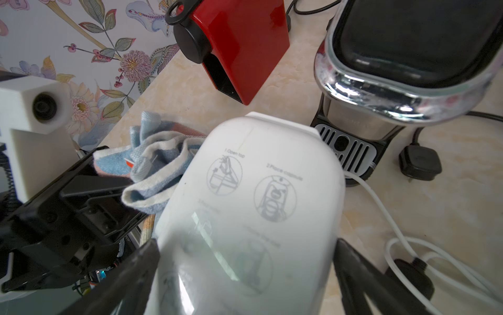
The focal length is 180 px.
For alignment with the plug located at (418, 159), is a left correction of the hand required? No.
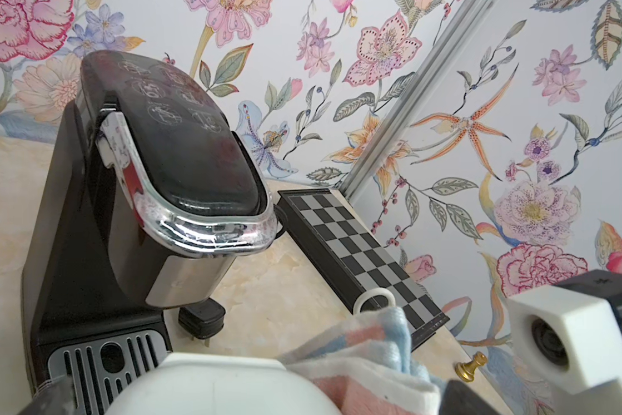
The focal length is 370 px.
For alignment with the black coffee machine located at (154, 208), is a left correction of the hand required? Yes.
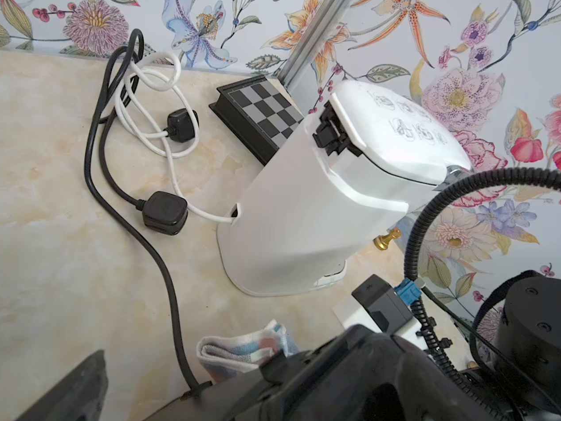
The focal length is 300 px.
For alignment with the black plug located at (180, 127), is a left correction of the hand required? Yes.
